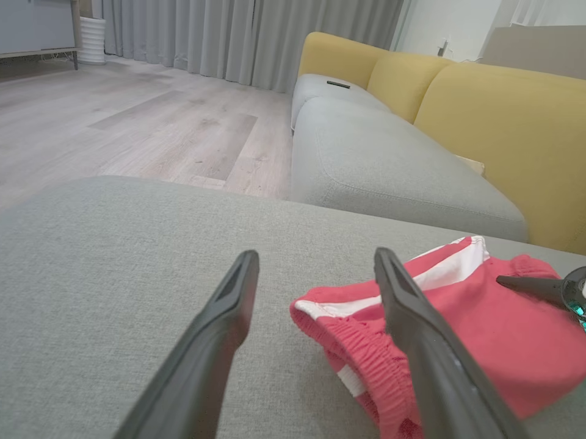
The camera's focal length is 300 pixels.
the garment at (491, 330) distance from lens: 8.7 in.
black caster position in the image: Not found.
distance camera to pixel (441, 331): 2.6 in.
